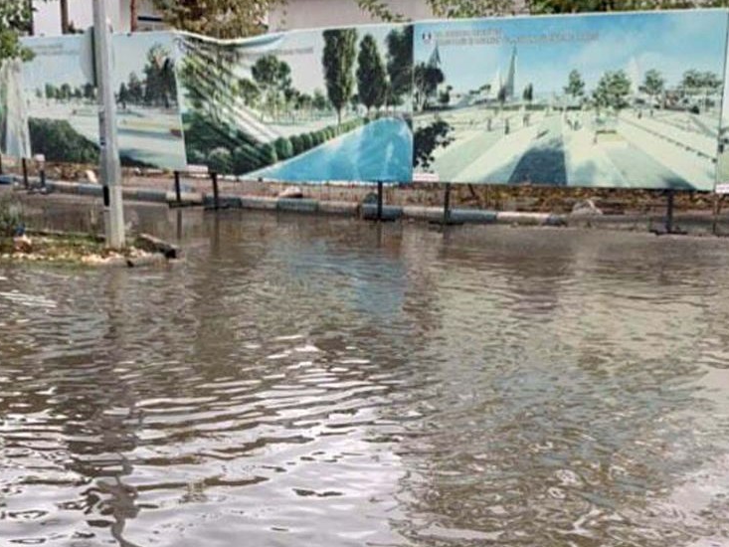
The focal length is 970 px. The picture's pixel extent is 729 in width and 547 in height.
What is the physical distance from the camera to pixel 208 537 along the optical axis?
413 cm

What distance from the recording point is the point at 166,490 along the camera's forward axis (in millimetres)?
4597

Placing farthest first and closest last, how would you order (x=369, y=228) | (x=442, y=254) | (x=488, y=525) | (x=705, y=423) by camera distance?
(x=369, y=228), (x=442, y=254), (x=705, y=423), (x=488, y=525)

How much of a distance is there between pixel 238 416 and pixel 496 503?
1.82 metres

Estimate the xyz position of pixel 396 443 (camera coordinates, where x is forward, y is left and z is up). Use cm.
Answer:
(532, -17, -93)

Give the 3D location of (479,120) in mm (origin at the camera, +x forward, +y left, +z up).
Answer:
(14563, -1714, 2274)

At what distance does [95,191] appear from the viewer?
18822 mm

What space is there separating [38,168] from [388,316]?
47.7 ft

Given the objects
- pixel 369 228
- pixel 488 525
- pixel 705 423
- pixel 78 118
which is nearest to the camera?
pixel 488 525

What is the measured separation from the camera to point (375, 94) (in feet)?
49.6

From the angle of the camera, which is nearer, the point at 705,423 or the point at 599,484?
the point at 599,484

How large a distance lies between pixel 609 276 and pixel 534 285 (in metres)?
1.05

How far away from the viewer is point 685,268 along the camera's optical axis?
11.1m

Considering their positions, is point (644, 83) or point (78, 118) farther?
point (78, 118)

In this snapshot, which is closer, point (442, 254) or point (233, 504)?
point (233, 504)

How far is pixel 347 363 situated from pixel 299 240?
644 cm

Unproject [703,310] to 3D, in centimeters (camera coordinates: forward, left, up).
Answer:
(890, -306, -34)

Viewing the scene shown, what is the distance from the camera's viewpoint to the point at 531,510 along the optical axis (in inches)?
177

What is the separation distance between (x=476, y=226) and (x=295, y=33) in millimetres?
4348

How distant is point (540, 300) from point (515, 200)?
7.13m

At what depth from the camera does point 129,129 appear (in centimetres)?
1754

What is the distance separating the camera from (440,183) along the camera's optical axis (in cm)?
1514

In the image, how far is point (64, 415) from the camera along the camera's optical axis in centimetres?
563
